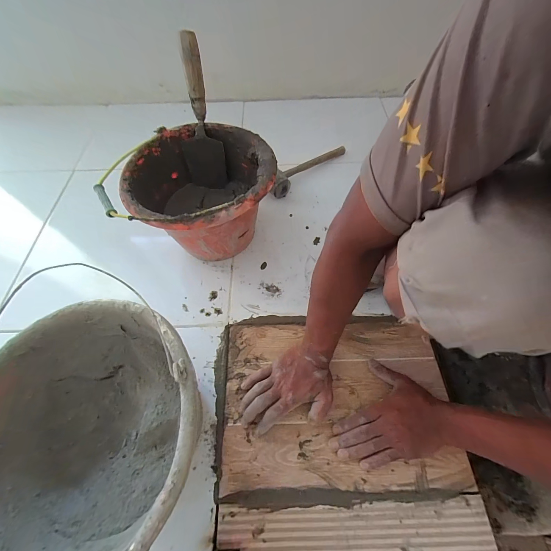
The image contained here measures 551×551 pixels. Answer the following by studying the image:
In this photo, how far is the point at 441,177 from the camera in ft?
0.645

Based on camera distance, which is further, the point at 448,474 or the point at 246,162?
the point at 246,162

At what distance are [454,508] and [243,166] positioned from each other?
2.329 feet

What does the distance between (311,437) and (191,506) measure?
0.684 ft

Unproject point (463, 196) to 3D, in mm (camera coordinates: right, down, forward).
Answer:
(143, -60, 197)

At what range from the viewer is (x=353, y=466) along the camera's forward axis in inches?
16.34

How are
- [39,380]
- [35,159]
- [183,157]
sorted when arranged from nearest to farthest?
[39,380]
[183,157]
[35,159]

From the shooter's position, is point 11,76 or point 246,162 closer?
point 246,162

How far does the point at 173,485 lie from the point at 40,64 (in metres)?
1.211

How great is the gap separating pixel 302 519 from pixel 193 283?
0.462m

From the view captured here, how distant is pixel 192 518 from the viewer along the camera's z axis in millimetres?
391

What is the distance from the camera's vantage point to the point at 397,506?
391 mm

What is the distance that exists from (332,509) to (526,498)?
32.7cm

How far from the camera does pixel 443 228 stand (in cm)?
19.8

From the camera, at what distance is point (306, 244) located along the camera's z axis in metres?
0.635

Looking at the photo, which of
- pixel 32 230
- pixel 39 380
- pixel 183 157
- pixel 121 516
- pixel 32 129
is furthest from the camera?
pixel 32 230

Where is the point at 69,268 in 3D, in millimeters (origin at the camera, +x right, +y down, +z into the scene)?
(-1379, -47, 1739)

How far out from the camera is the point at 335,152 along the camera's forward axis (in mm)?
782

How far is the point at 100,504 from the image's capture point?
1.059 ft

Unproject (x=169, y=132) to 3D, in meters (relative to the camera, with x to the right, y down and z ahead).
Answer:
(-0.221, -0.300, 0.545)

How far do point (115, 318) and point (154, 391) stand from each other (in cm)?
11.8

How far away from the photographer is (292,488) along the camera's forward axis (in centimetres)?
40.4
